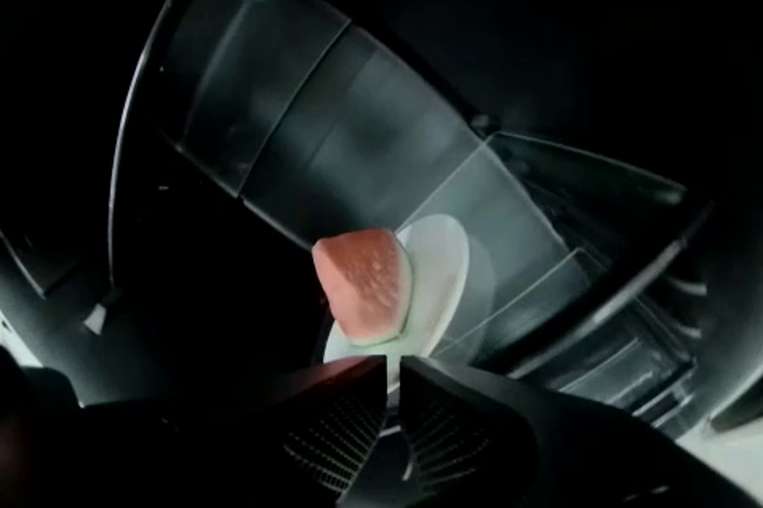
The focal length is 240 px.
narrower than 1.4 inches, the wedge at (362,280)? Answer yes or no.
No
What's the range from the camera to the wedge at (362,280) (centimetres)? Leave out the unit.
14.9
